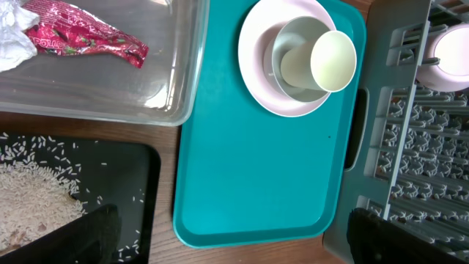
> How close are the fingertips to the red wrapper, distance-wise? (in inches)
10.5 inches
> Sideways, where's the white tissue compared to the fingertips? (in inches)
Left by 7.6 inches
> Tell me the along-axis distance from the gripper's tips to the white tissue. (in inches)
6.4 inches
